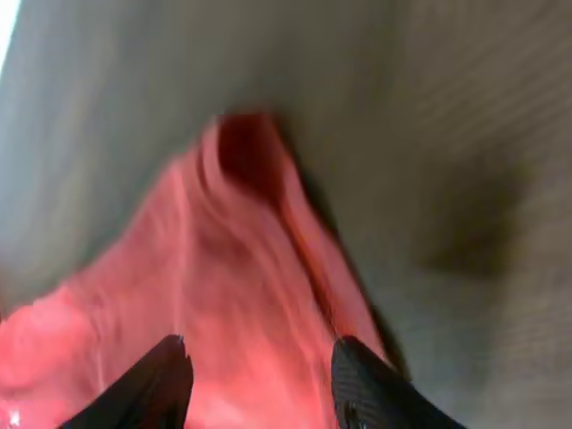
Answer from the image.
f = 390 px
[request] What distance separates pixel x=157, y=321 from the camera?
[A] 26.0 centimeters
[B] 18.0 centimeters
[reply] [B] 18.0 centimeters
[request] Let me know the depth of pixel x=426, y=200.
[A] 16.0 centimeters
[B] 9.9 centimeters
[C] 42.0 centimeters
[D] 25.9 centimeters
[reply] [B] 9.9 centimeters
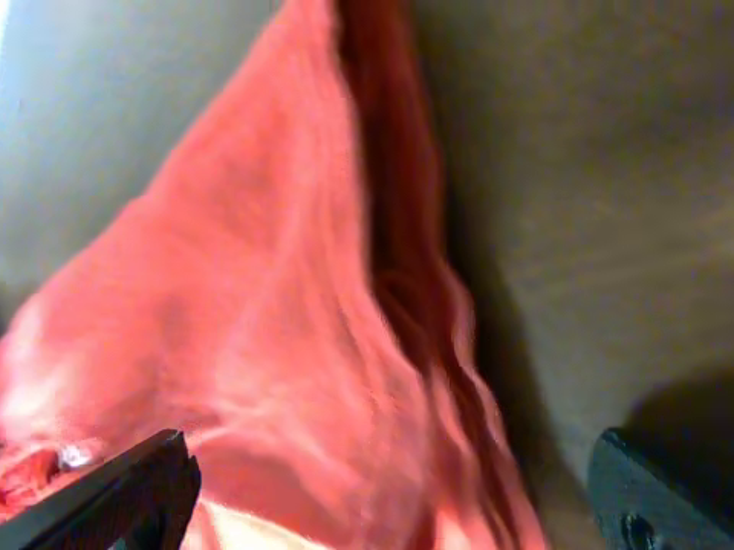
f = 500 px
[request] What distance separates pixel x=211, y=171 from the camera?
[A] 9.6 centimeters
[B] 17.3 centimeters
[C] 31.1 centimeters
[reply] [B] 17.3 centimeters
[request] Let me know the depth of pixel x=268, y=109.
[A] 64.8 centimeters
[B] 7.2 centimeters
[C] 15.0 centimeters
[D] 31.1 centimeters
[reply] [C] 15.0 centimeters
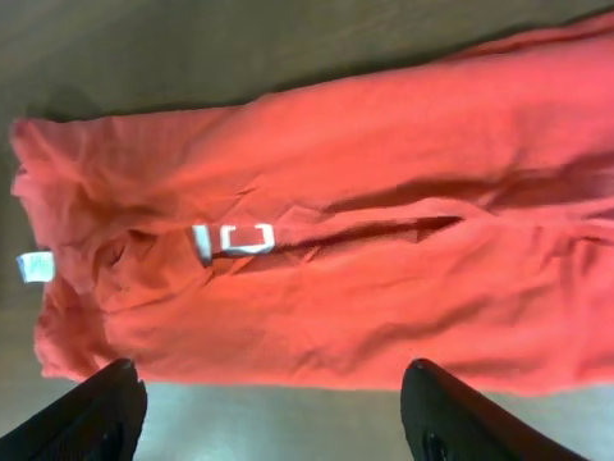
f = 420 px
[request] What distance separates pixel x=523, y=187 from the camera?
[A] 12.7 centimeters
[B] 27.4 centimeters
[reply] [B] 27.4 centimeters
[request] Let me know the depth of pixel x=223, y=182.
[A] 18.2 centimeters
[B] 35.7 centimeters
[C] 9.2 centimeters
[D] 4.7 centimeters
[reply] [B] 35.7 centimeters
